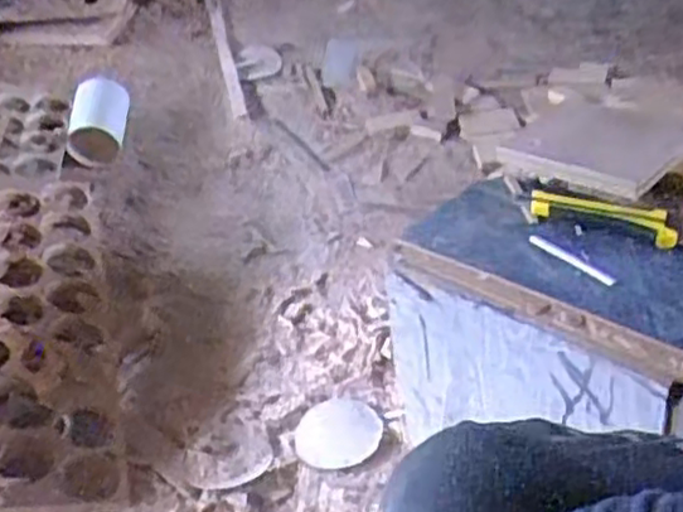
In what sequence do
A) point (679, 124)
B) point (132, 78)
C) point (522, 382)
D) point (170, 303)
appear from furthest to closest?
point (132, 78) → point (170, 303) → point (679, 124) → point (522, 382)

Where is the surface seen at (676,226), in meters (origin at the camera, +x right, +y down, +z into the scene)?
(0.282, -0.025, 0.705)

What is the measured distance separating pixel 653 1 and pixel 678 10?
0.05m

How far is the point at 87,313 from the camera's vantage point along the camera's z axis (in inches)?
41.79

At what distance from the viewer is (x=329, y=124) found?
1379 millimetres

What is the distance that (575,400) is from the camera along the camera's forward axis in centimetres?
67.2

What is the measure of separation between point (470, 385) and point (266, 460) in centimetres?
26.2

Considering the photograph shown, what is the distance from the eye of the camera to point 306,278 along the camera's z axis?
1.15 m

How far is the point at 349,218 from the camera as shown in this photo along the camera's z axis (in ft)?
4.03

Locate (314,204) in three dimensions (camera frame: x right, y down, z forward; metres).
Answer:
(-0.041, -0.077, 1.250)

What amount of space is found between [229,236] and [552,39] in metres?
0.58

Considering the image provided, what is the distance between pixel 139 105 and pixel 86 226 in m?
0.42

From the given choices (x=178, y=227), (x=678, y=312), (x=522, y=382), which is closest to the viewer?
(x=678, y=312)

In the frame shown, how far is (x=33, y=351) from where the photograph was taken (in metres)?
0.96

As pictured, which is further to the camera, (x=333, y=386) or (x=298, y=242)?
(x=298, y=242)

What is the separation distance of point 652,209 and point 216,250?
0.67 m

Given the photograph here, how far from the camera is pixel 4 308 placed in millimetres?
1009

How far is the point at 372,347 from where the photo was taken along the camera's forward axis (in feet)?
3.30

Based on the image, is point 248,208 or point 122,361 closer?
point 122,361

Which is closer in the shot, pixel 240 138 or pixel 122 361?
pixel 122 361

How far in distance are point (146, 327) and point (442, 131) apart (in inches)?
22.42

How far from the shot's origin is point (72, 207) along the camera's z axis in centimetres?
117.1

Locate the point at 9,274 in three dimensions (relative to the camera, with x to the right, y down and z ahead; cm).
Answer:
(-42.0, 2.3, 103.5)
